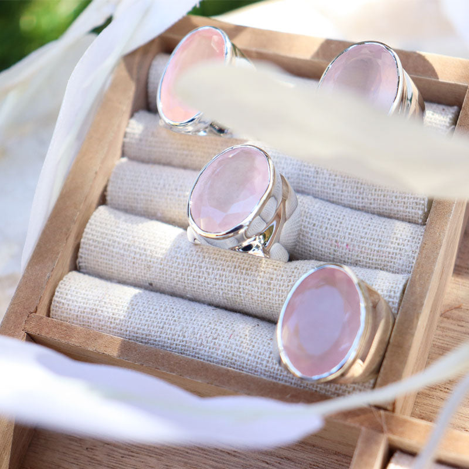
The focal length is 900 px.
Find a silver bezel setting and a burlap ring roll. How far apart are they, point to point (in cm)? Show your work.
Silver bezel setting: pixel (257, 219), depth ≈ 23.0 cm
Burlap ring roll: pixel (197, 266), depth ≈ 25.0 cm
Difference across the image ≈ 2.0 cm
Depth difference = 25.0 − 23.0 = 2.0 cm
Straight-line distance = √(difference across the image² + depth difference²) = √(2.0² + 2.0²) = 2.8 cm
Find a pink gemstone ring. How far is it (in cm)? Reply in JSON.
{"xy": [333, 327], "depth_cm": 21.3}
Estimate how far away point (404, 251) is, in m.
0.238
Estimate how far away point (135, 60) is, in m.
0.282
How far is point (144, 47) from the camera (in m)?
0.285
